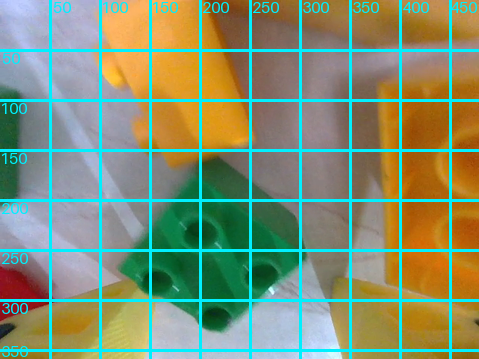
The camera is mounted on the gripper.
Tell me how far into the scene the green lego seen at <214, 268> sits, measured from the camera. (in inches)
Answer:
roughly 2.6 inches
